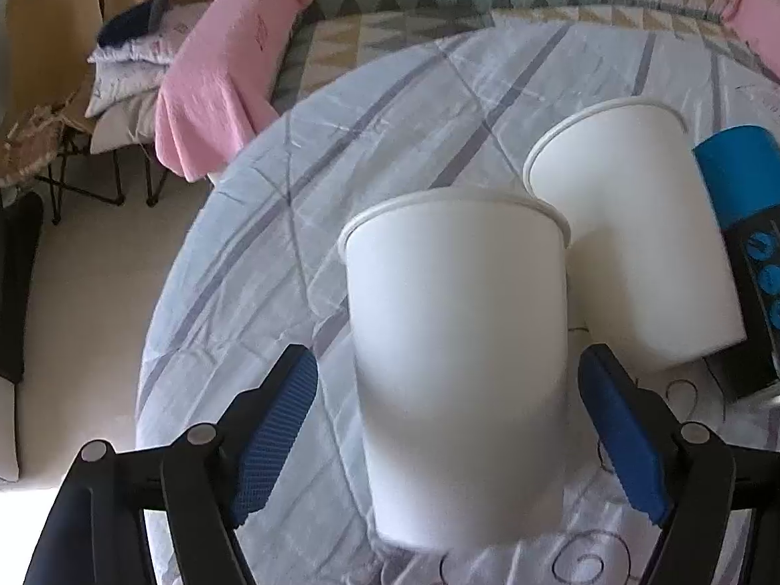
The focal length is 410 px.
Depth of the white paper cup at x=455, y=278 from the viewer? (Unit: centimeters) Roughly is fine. About 9 centimeters.
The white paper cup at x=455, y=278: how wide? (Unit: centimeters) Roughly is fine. That'd be about 6 centimeters.
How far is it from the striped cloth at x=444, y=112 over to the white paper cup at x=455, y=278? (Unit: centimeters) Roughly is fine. It's about 15 centimeters.
